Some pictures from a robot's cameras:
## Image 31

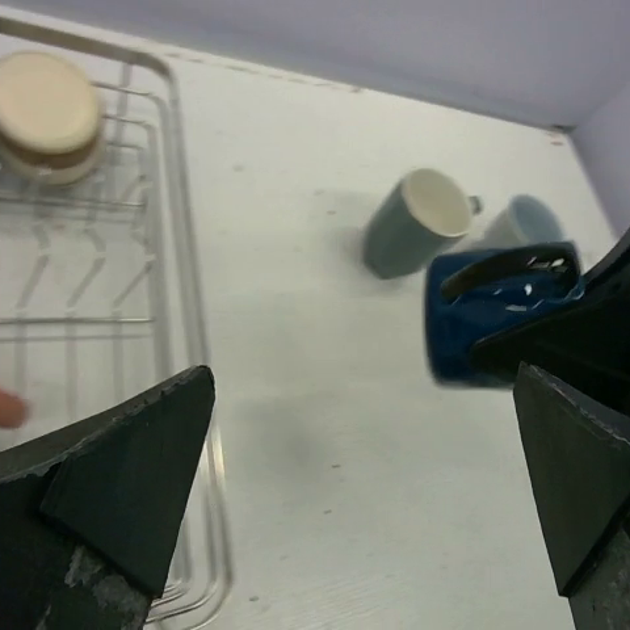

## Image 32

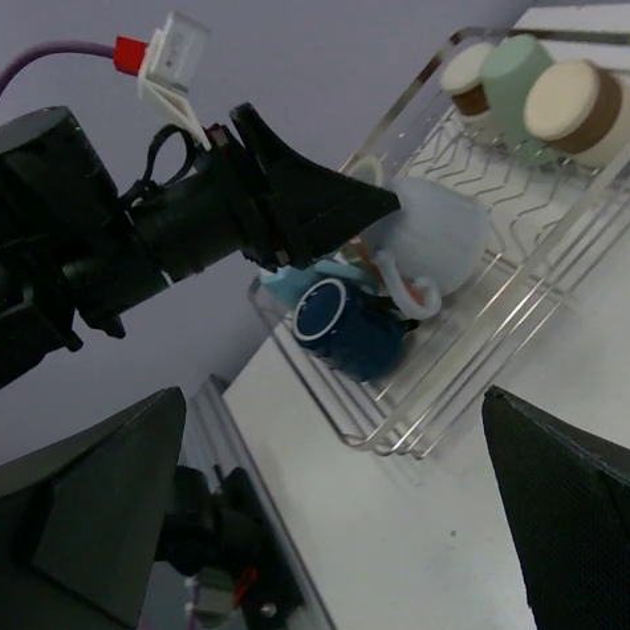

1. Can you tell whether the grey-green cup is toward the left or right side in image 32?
right
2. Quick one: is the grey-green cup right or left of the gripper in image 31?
right
